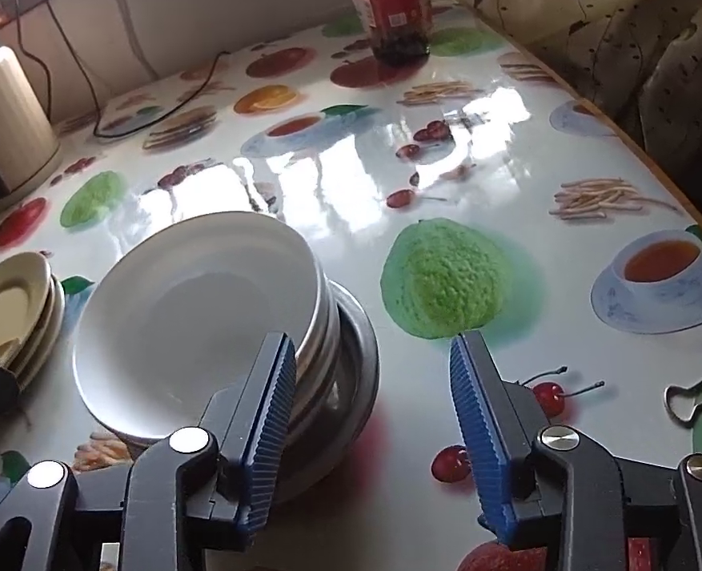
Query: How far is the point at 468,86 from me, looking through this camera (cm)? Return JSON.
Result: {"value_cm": 41.8}
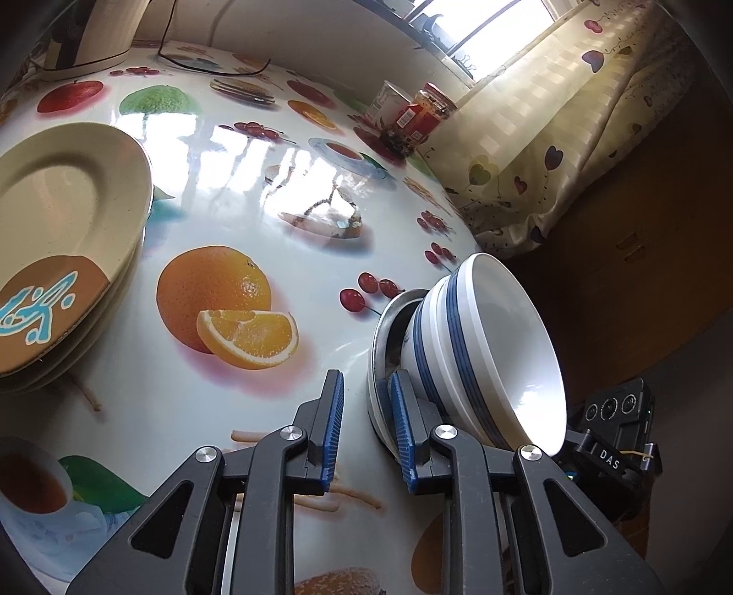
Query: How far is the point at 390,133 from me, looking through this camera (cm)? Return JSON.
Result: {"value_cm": 39.6}
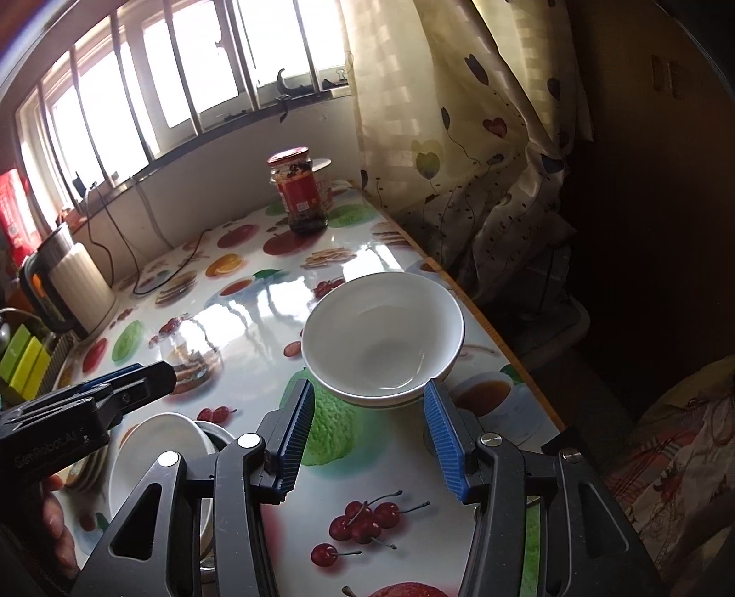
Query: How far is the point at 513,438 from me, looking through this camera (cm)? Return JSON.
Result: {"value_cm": 16.7}
